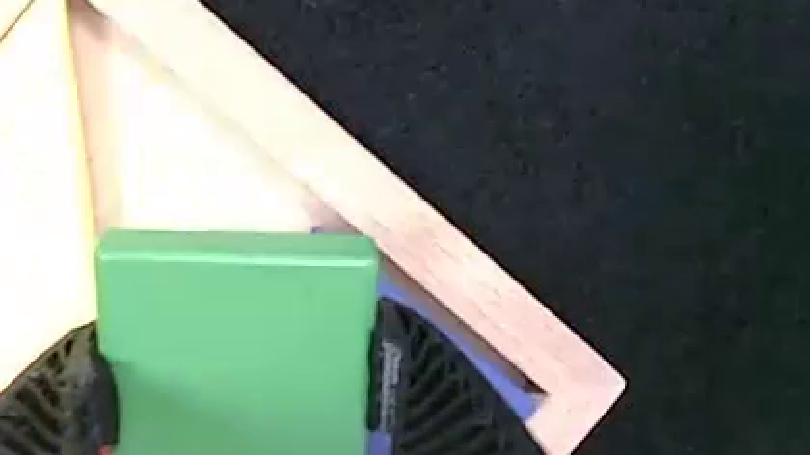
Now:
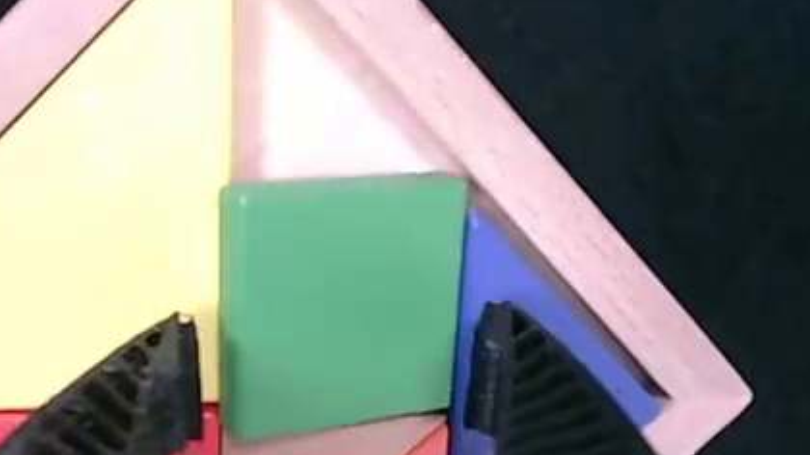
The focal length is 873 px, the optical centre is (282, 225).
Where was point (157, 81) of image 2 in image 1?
[10, 143]
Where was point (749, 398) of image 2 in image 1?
[622, 386]
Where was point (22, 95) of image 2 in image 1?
out of view
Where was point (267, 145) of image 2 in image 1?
[126, 197]
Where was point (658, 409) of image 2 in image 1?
[536, 405]
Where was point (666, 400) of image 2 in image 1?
[541, 395]
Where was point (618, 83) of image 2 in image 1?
[456, 101]
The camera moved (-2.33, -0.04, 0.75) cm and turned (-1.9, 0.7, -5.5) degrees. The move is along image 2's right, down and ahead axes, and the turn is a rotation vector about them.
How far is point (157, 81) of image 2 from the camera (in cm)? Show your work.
In image 1: (10, 143)
Lens distortion: small
Corrected for the turn = (10, 143) rotated by (1.9, -0.7, 5.5) degrees = (8, 87)
Parallax in x = 8 - 157 = -149 px
Pixels from centre = 8 - 282 = -274 px
Depth = (focal length · move right - pixels from centre · move ahead) / parallax = (873 · (-2.33) - (-274) · 0.75) / (-149) = (-2034.09 - (-205.5)) / (-149) = -1828.59 / (-149) = 12.3 cm
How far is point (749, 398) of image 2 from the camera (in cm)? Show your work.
In image 1: (622, 386)
Lens distortion: small
Corrected for the turn = (622, 386) rotated by (1.9, -0.7, 5.5) degrees = (592, 387)
Parallax in x = 592 - 749 = -157 px
Pixels from centre = 592 - 282 = 310 px
Depth = (focal length · move right - pixels from centre · move ahead) / parallax = (873 · (-2.33) - 310 · 0.75) / (-157) = (-2034.09 - 232.5) / (-157) = -2266.59 / (-157) = 14.4 cm
